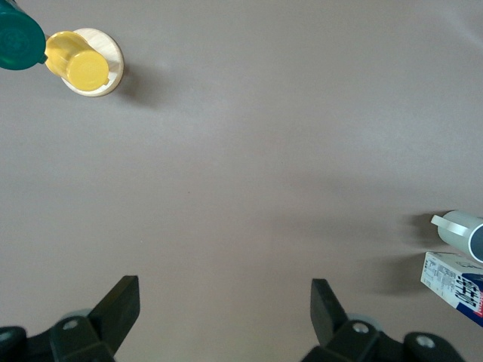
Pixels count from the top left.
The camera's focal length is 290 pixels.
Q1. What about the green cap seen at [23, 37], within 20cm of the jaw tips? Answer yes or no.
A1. no

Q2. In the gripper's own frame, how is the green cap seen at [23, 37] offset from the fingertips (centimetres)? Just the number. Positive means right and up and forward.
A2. -23.8, 21.2, 18.1

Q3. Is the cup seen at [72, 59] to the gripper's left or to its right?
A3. left

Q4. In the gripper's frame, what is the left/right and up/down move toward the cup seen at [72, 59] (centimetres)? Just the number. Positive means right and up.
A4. -24.5, 22.3

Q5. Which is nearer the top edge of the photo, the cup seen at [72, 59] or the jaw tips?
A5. the cup seen at [72, 59]

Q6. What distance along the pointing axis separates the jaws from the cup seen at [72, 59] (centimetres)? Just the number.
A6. 28.7

